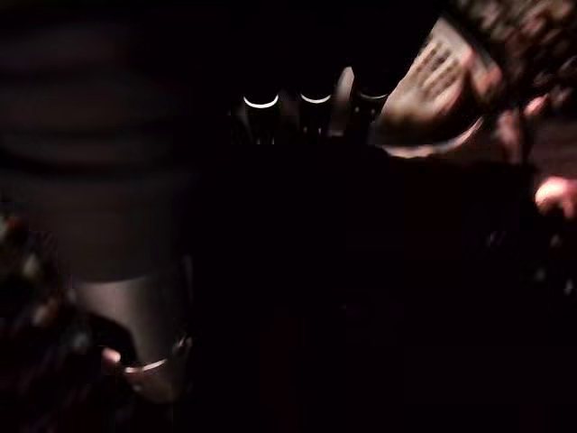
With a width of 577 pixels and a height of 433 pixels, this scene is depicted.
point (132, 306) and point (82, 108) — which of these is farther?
point (132, 306)

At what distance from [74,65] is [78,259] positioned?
0.126 feet

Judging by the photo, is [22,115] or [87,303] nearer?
[22,115]

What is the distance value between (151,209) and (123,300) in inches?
0.99

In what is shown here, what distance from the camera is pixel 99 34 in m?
0.038

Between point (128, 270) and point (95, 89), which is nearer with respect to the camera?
point (95, 89)

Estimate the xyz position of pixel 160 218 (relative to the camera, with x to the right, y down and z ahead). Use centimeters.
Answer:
(-2.4, -0.2, 6.0)

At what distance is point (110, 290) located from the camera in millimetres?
65

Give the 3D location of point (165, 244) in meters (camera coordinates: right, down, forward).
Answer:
(-0.025, 0.003, 0.065)

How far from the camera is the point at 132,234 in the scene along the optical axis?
0.194 feet

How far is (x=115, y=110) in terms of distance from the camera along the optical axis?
0.147ft

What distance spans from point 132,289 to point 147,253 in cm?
1.0

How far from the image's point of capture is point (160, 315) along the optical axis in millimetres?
74

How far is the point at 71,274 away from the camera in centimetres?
6.3

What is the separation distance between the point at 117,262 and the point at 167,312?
20 millimetres

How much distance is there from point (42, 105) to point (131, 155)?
0.013 meters

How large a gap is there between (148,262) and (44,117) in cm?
3.3

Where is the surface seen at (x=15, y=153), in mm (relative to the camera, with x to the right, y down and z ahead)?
(-42, -12, 45)

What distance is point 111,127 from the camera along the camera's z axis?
0.046 meters

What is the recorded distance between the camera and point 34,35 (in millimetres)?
36

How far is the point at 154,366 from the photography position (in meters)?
0.079
